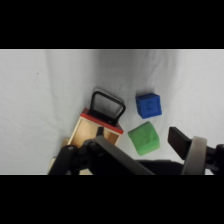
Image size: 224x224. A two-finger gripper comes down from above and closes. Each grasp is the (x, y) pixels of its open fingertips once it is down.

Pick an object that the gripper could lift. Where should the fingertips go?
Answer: [[137, 117], [158, 93]]

